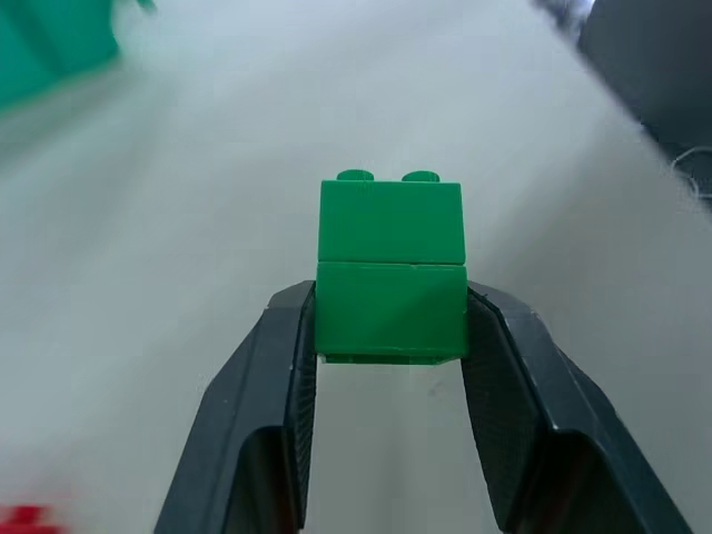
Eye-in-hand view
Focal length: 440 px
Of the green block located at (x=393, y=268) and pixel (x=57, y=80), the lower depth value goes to the green block located at (x=393, y=268).
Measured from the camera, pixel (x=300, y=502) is three inches away.
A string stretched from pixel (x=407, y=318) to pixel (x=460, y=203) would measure one inch.
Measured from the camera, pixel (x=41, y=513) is five inches away.
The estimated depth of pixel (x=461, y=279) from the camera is four inches.
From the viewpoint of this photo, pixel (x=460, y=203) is four inches away.
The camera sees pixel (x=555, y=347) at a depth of three inches.
